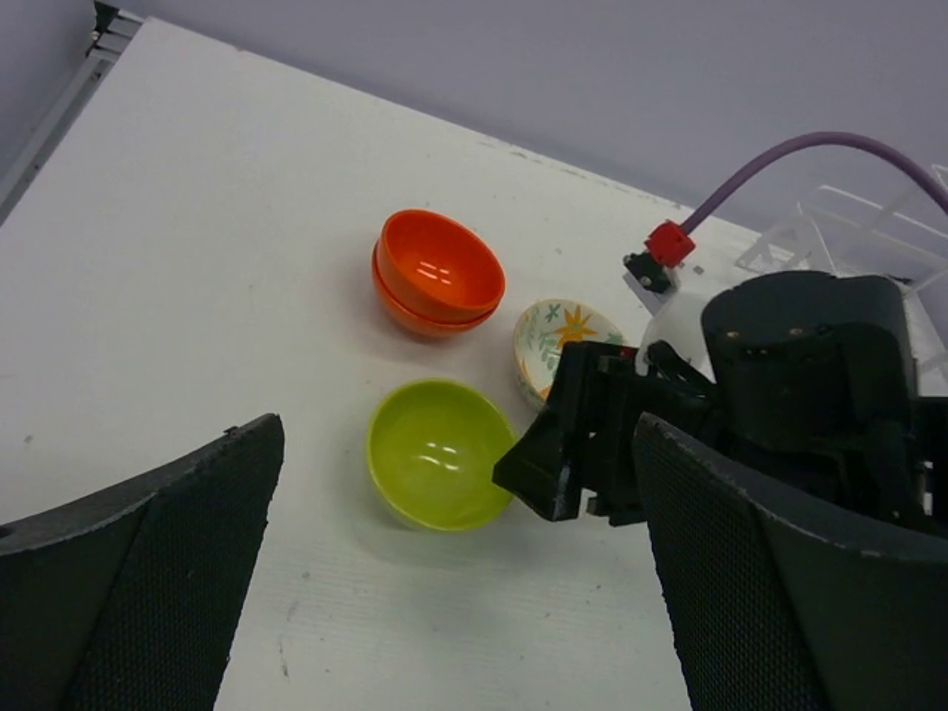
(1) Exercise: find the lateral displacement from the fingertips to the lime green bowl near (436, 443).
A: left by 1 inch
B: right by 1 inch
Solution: A
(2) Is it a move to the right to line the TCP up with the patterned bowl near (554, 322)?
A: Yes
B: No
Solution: A
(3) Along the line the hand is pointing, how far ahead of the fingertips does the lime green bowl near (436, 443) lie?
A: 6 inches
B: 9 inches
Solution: A
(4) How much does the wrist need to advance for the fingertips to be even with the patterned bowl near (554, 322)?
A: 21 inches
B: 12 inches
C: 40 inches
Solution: B
